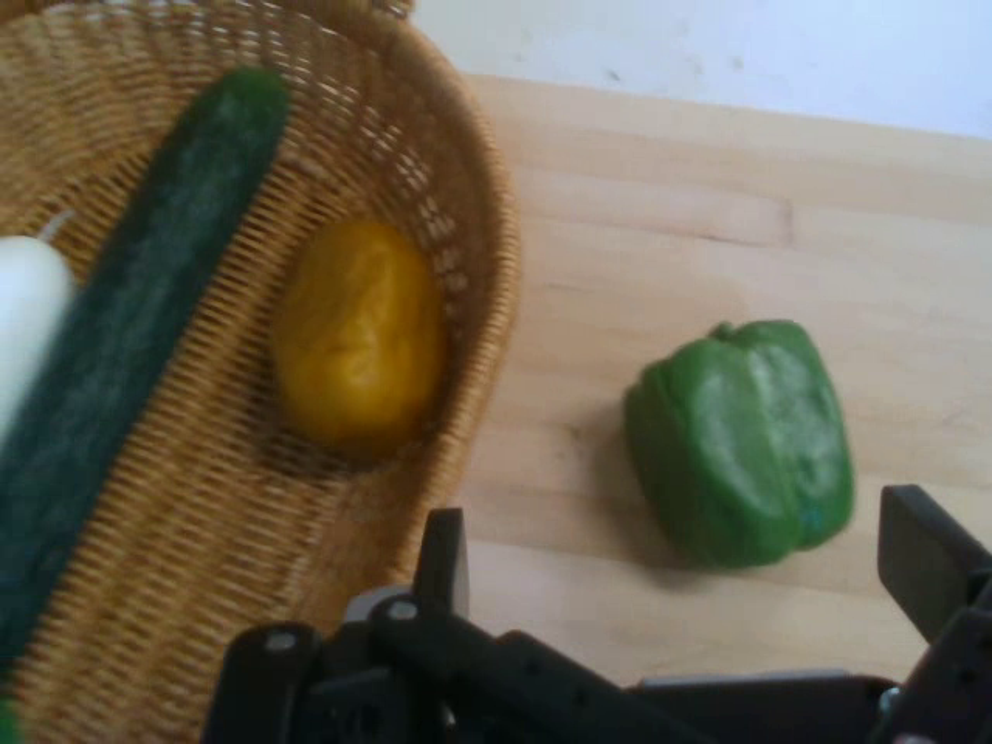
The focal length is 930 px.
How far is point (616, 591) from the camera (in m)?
0.355
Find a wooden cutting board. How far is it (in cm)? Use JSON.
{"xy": [699, 202], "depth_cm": 41.6}
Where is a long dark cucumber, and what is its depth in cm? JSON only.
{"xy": [138, 310], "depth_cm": 33.7}
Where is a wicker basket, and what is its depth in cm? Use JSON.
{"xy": [489, 233], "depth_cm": 32.7}
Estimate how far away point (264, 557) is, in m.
0.347
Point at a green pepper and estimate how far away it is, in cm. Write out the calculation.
Location: (743, 442)
Opposite edges: (698, 340), (785, 556)
Size in the image = √((785 − 698)² + (556 − 340)²) = 233 px
Actual size ≈ 7.9 cm
Depth = focal length × actual size ÷ size in the image = 930 × 7.9 ÷ 233 = 31.5 cm
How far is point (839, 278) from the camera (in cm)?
40.7
